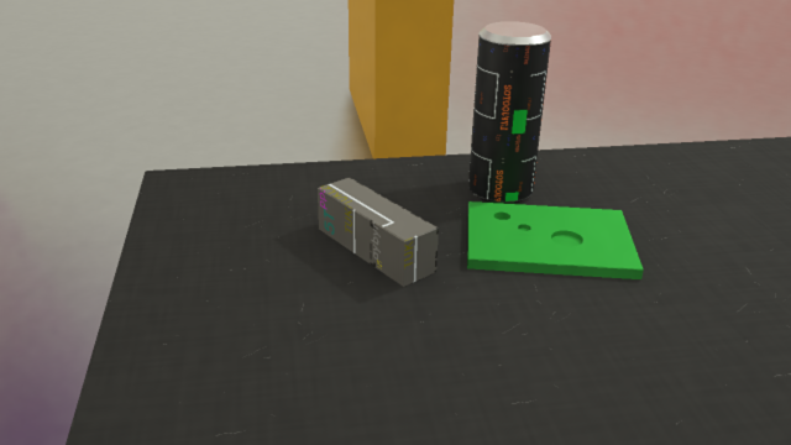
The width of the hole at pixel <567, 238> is 2.3 centimeters.
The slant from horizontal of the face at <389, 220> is 0°.
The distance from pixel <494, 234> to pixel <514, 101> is 9.9 centimeters.
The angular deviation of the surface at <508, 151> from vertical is 0°.
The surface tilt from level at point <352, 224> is 90°.
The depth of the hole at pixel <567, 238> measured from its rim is 0.4 centimeters.
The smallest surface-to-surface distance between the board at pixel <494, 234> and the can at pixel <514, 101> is 1.0 centimeters.
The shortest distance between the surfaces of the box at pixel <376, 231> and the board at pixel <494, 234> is 2.2 centimeters.
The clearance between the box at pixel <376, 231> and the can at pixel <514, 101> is 9.8 centimeters.
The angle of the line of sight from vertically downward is 61°.
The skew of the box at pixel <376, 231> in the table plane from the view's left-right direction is 50°.
